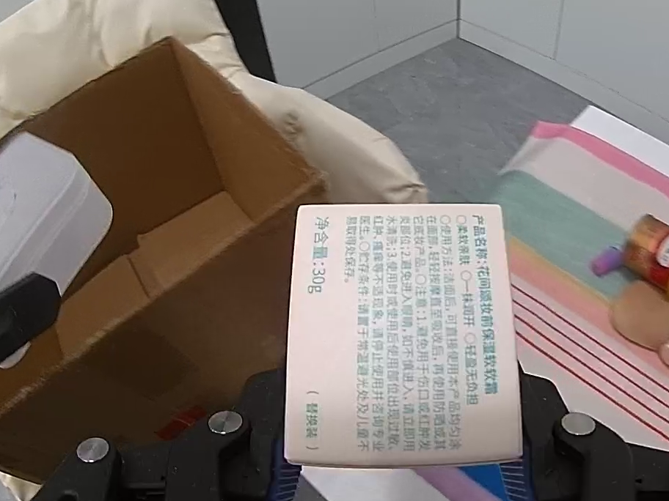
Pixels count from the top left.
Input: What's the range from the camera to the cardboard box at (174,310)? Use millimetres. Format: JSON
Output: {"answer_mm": 212}
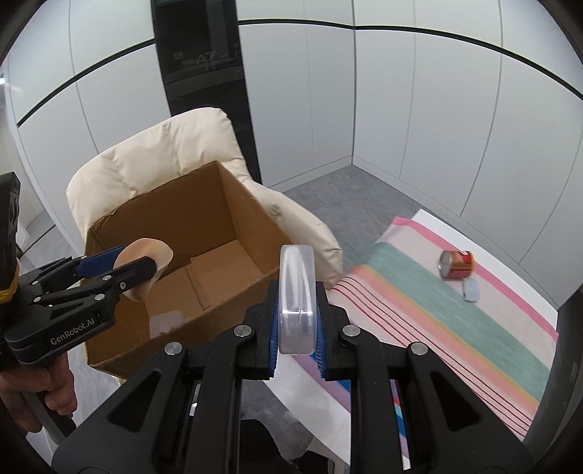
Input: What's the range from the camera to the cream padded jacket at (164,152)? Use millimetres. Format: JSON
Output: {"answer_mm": 499}
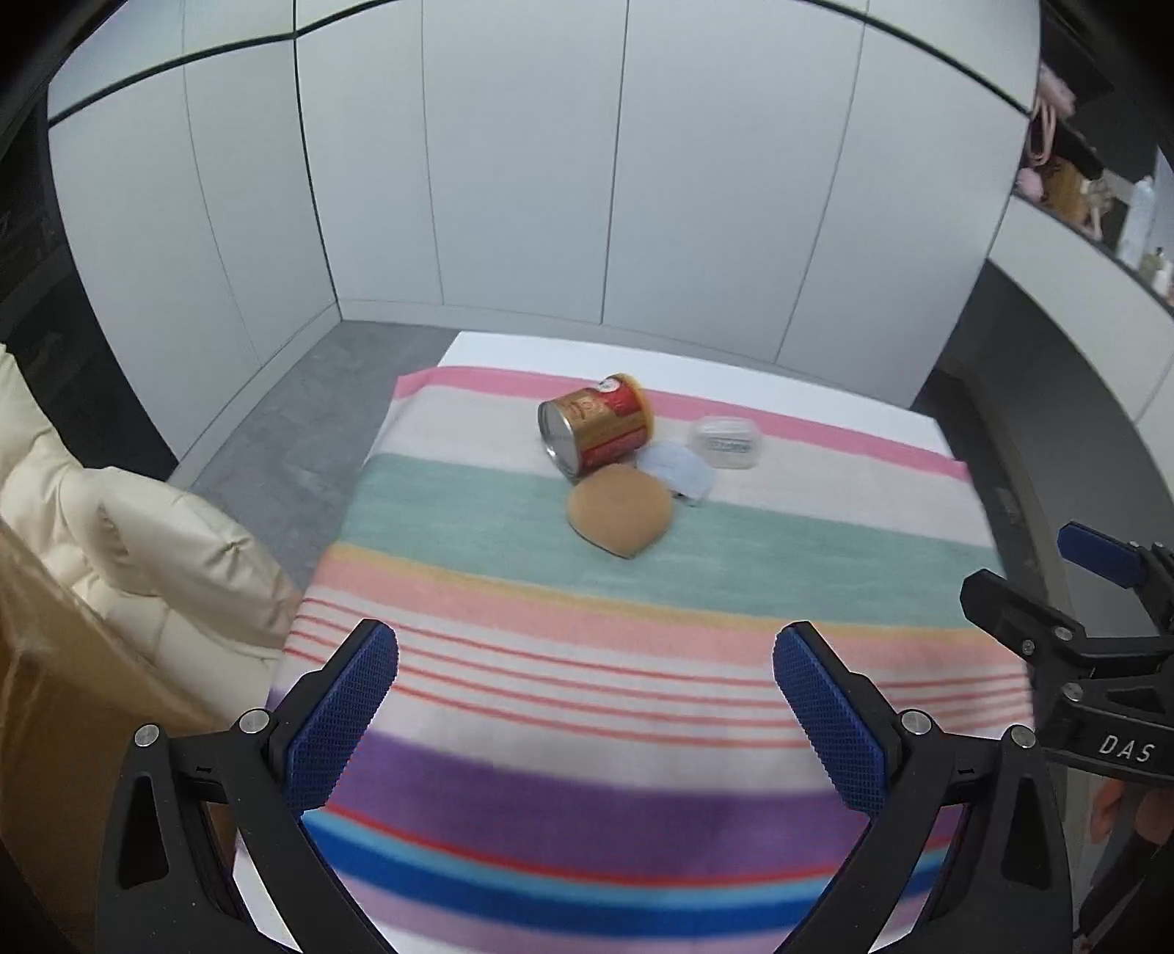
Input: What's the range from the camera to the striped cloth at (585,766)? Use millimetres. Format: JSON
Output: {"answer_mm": 199}
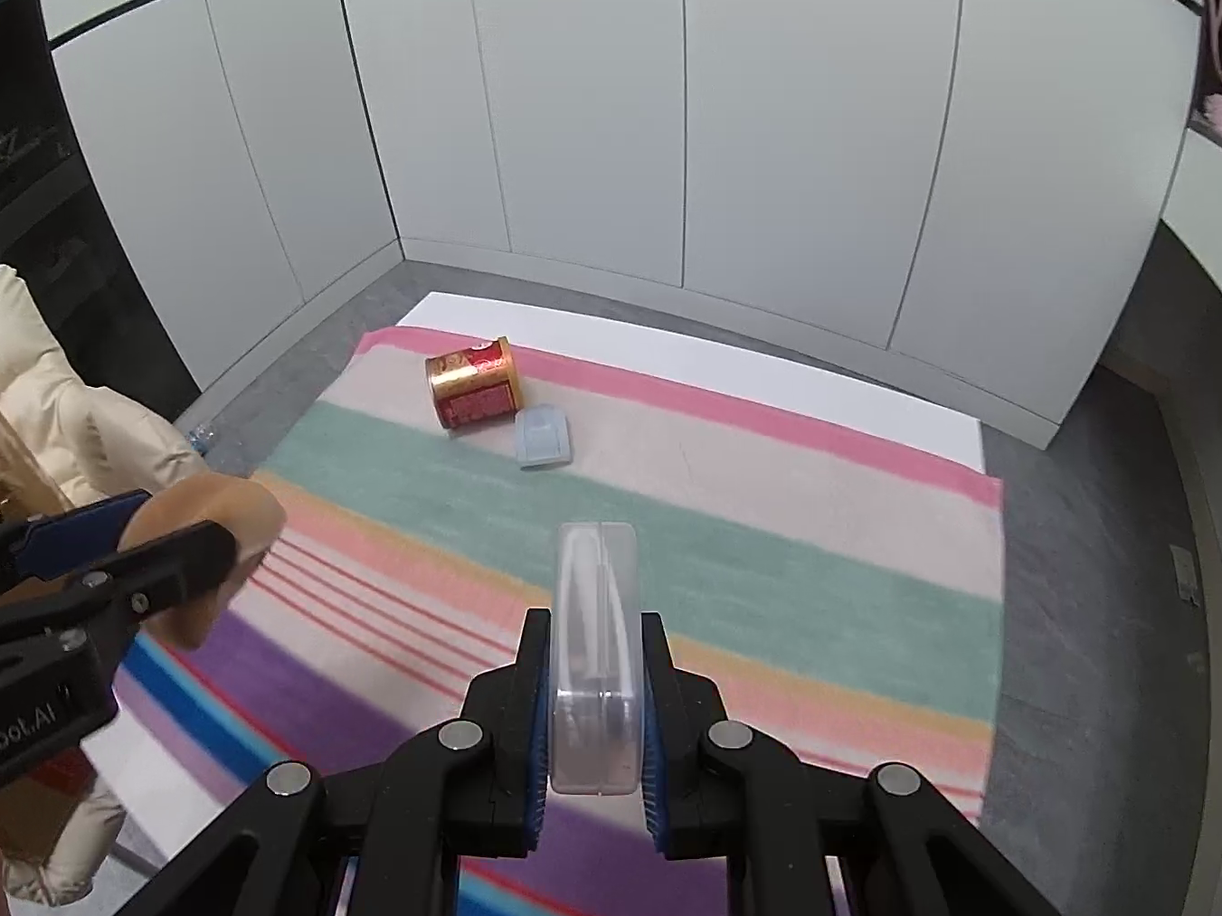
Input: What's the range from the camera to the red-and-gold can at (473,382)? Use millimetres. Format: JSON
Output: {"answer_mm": 371}
